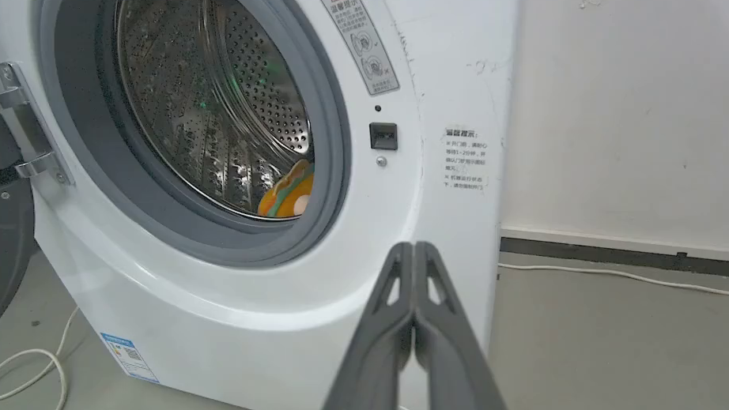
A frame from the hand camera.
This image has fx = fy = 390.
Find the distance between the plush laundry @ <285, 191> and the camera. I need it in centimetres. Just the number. 58.9
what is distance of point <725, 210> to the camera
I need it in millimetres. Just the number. 688
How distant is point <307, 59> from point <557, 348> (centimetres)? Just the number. 65.4
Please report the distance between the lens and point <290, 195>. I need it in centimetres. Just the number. 59.2
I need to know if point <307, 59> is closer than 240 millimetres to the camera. No.
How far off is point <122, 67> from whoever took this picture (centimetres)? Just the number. 50.0
